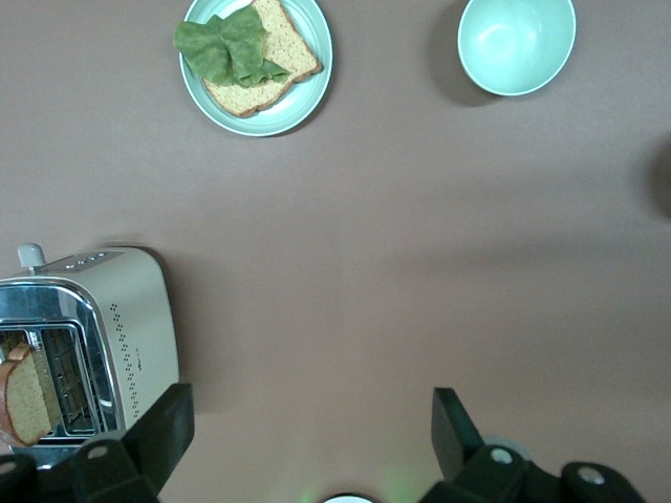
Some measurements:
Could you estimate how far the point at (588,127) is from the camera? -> 54.0 centimeters.
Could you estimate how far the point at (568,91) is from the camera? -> 53.1 centimeters.
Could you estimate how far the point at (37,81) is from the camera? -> 56.5 centimeters.
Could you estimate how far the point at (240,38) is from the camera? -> 50.8 centimeters.
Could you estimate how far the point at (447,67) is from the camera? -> 53.3 centimeters.
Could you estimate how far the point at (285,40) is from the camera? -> 51.5 centimeters.
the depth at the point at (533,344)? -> 61.4 centimeters.
